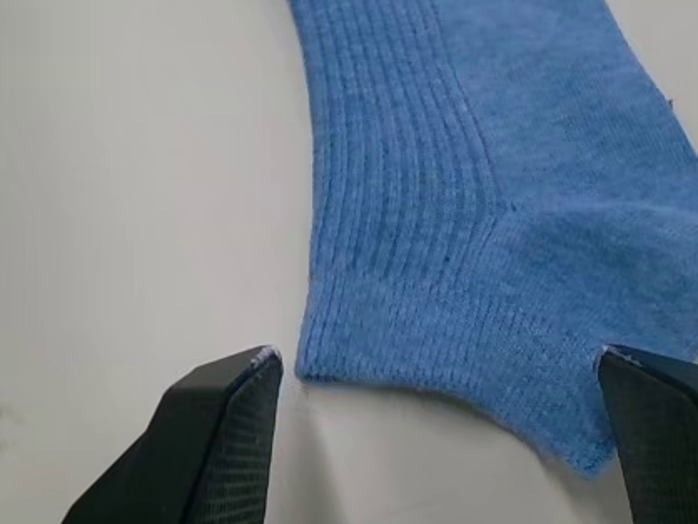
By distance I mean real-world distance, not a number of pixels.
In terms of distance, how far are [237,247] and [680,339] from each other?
0.272 ft

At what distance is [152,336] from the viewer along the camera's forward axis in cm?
12.2

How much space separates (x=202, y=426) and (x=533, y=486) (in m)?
0.064

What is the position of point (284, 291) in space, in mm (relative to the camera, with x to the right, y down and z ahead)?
(-12, 6, 125)

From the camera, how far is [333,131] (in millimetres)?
136

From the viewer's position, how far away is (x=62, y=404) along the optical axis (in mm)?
118

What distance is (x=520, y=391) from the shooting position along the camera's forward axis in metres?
0.111

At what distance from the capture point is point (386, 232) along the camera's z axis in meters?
0.124

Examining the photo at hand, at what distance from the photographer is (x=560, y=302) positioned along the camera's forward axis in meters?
0.116

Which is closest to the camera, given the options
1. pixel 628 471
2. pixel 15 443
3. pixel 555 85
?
pixel 628 471

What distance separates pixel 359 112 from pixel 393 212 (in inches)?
0.98

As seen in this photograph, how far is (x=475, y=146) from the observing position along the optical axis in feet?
0.428

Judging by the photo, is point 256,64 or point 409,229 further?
point 256,64

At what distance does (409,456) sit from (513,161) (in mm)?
60

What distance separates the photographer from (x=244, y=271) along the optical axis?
12.7 centimetres

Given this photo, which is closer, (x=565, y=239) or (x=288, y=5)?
(x=565, y=239)

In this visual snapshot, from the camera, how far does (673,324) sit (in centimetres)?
10.9

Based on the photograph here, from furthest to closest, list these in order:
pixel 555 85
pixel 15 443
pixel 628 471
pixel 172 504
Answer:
pixel 555 85 → pixel 15 443 → pixel 628 471 → pixel 172 504

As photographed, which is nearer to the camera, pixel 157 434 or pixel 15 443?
pixel 157 434

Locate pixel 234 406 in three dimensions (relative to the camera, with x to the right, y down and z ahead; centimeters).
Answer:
(-1.4, 1.7, 7.8)

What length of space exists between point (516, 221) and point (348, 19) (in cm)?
6.1

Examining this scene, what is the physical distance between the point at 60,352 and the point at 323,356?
0.049m

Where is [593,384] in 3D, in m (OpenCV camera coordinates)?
(0.042, 0.021, 0.109)
